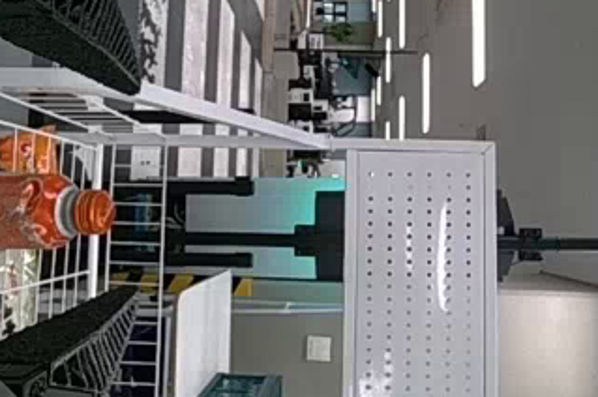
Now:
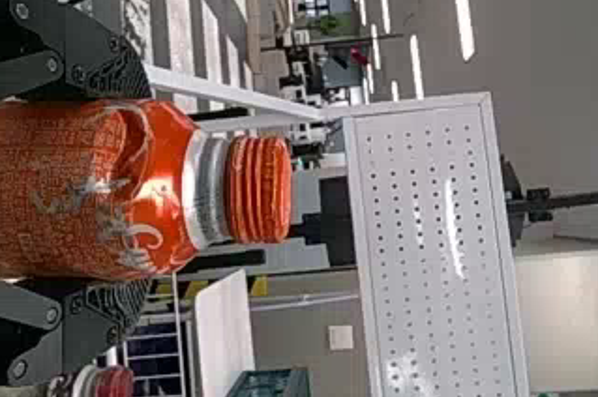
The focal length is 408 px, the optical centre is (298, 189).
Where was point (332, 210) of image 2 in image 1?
[326, 225]
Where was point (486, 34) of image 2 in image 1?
[499, 67]
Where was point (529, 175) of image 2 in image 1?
[525, 208]
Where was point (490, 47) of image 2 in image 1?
[501, 78]
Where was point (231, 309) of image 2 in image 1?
[213, 311]
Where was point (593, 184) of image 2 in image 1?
[585, 226]
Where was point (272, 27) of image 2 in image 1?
[288, 27]
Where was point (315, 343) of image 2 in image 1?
[292, 351]
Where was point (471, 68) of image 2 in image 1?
[480, 96]
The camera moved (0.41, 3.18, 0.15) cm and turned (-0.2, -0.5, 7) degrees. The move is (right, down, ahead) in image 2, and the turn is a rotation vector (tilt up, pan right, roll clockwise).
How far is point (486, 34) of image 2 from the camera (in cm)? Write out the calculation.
Match in image 1: (499, 67)
Lens distortion: small
With the camera's turn undone = (499, 67) rotated by (0.2, 0.5, -7) degrees = (487, 41)
Disparity in y = 41 - 34 = 7 px, too small to triangulate
Depth ≈ 355.3 cm
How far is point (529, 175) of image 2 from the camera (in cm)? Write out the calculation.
Match in image 1: (525, 208)
Lens distortion: small
With the camera's turn undone = (525, 208) rotated by (0.2, 0.5, -7) degrees = (530, 179)
Disparity in y = 179 - 175 = 4 px, too small to triangulate
Depth ≈ 295.9 cm
